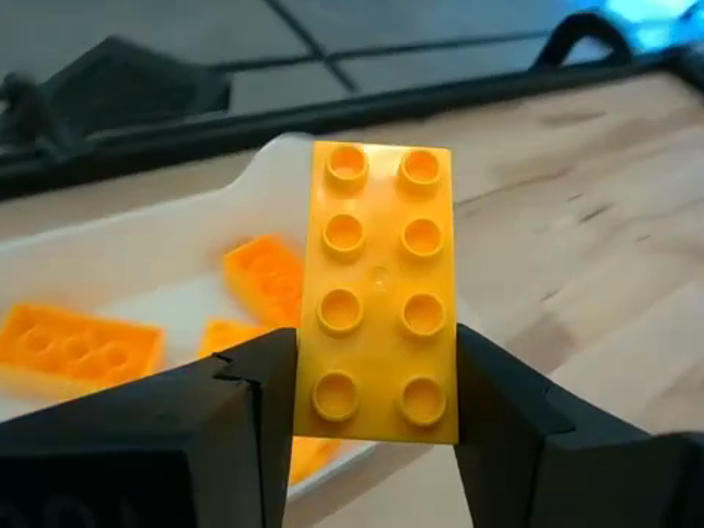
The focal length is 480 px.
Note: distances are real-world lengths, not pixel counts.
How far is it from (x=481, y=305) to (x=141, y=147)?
237 mm

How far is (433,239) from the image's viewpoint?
3.93 inches

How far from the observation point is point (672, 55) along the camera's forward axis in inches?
25.14

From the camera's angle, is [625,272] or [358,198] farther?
[625,272]

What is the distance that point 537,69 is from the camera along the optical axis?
521 mm

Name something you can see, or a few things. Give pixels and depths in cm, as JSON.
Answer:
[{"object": "yellow-orange block", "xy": [382, 317], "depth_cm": 9.5}]

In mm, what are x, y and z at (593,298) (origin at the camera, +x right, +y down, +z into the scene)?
(165, 24, 337)

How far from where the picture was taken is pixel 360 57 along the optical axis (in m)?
2.05

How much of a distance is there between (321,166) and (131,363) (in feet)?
0.45

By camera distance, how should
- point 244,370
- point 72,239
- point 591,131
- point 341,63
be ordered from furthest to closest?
point 341,63 > point 591,131 > point 72,239 > point 244,370

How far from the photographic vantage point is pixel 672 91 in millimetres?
614

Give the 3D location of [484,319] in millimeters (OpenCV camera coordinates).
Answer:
(81, 34, 298)

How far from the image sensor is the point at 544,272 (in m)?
0.34

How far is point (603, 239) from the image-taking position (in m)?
0.38

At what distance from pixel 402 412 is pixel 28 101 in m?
0.29

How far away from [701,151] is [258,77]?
154.5 cm

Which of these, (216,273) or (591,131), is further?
(591,131)

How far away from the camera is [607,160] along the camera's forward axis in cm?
46.2
